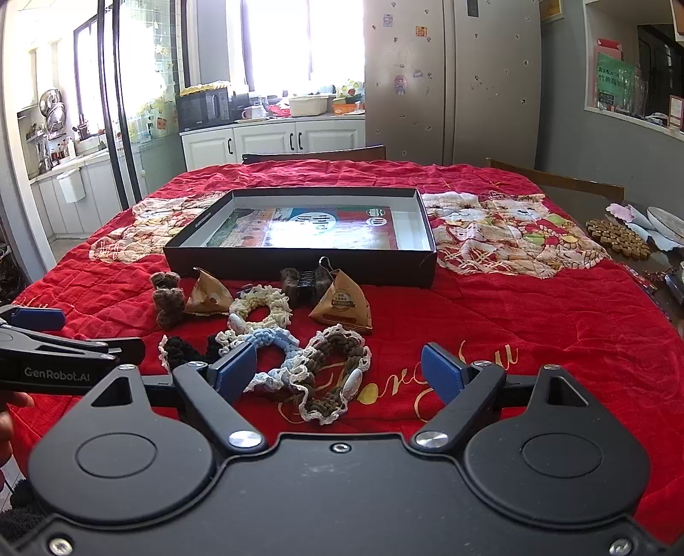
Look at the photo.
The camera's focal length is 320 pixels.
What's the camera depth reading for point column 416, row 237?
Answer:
approx. 40.6 centimeters
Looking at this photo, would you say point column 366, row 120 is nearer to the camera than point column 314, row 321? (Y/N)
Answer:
N
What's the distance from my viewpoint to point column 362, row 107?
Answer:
approx. 184.2 centimeters
